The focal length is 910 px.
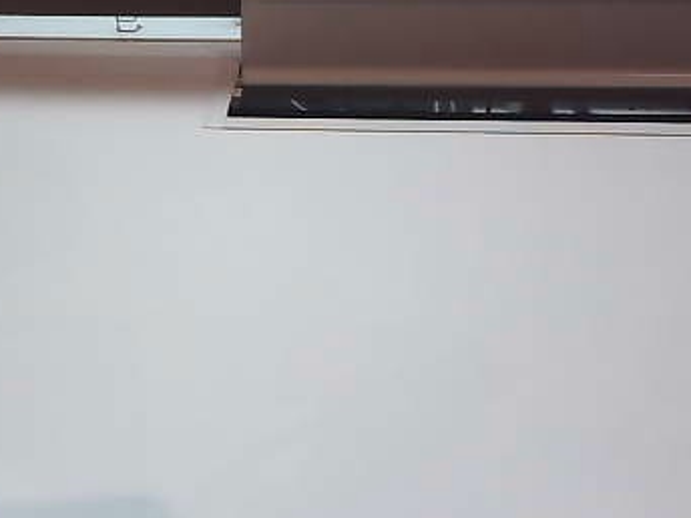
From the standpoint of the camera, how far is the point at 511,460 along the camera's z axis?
0.326 meters

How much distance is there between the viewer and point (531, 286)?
41.7 centimetres

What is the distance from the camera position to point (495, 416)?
1.127 feet

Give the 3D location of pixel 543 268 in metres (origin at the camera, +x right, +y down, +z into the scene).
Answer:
(0.089, 0.004, 0.430)

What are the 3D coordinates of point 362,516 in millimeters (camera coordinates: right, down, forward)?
(5, 82, 300)

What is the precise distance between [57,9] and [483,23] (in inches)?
11.85

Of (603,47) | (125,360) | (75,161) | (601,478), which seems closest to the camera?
(601,478)

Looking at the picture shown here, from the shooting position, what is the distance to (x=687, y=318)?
1.321 ft

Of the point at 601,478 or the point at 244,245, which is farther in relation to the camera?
the point at 244,245

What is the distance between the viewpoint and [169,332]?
37.5cm

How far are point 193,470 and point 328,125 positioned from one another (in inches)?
11.35

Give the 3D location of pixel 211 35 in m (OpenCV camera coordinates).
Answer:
(-0.101, -0.170, 0.681)

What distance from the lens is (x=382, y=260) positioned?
1.408 feet

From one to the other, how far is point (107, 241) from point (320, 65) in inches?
9.99

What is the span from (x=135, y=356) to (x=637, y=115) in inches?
14.26

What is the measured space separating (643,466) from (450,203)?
0.611 feet

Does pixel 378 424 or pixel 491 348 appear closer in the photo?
pixel 378 424

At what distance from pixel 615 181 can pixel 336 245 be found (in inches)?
6.45

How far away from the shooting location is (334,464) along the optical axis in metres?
0.319

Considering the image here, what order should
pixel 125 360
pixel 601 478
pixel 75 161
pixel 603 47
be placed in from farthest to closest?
pixel 603 47 → pixel 75 161 → pixel 125 360 → pixel 601 478

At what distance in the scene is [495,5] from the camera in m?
0.614

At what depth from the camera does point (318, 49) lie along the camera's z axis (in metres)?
0.625

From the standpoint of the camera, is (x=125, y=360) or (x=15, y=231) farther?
(x=15, y=231)
